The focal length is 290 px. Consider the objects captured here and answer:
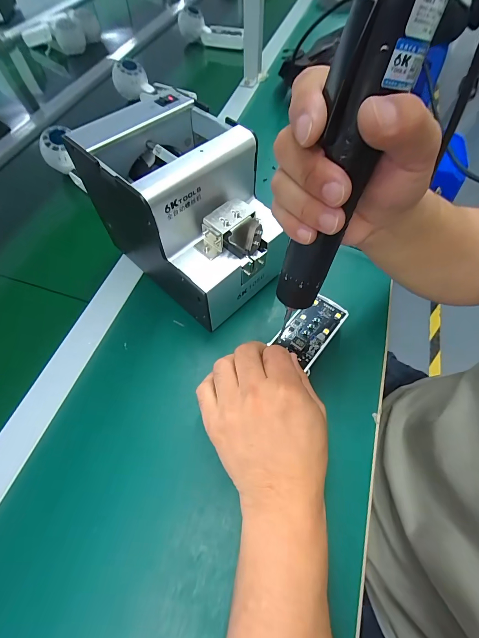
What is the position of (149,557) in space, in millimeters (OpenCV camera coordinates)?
(-71, 188, 230)

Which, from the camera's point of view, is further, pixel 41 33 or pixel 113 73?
pixel 41 33

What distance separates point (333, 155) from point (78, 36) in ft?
2.917

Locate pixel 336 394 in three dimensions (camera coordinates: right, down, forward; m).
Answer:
(0.103, 0.081, 0.311)

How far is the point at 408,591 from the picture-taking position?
0.294 meters

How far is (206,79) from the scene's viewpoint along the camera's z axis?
2.685 ft

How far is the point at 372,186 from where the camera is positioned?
6.87 inches

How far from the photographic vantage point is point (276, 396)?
0.631 ft

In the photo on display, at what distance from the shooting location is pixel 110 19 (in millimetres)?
982

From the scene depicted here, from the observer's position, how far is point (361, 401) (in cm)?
30.2

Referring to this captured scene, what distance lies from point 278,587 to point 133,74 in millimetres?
735

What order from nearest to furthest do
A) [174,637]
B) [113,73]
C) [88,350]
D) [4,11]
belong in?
[174,637] < [88,350] < [113,73] < [4,11]

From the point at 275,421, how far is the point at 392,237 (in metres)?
0.159

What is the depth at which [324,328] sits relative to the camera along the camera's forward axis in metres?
0.301

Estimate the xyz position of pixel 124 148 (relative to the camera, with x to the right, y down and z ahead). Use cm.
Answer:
(-10.4, -15.5, 26.4)

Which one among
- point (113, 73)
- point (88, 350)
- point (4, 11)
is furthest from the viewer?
point (4, 11)

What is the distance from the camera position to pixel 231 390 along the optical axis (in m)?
0.213

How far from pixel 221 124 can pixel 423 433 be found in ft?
1.226

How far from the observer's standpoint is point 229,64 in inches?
28.63

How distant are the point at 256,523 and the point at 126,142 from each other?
321 mm

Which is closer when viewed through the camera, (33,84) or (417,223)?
(417,223)

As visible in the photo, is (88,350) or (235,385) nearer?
(235,385)

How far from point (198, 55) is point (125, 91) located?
1.018 feet
